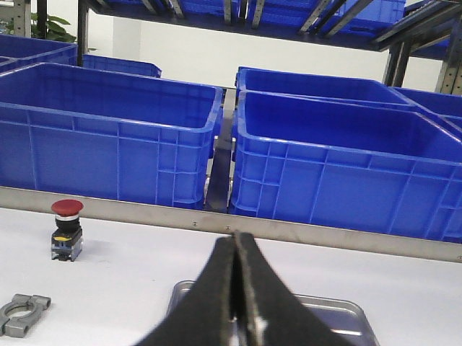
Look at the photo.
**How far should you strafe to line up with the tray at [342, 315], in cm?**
right 13.4

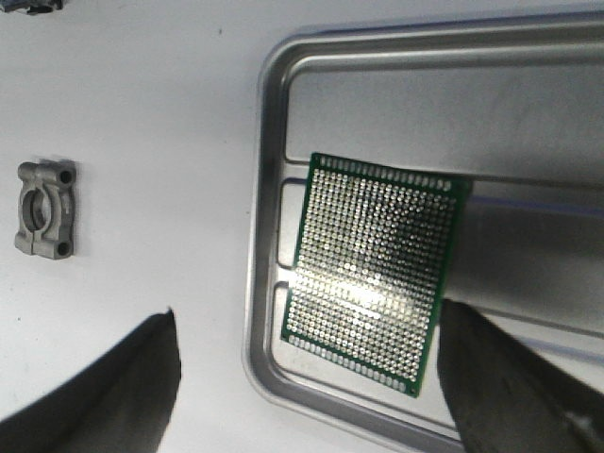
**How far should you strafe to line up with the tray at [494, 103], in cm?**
right 5.9

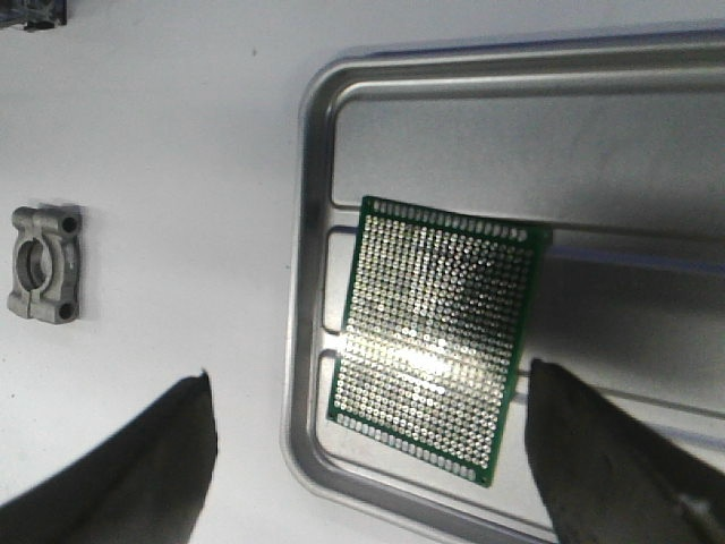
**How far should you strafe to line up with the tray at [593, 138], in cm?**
right 5.9

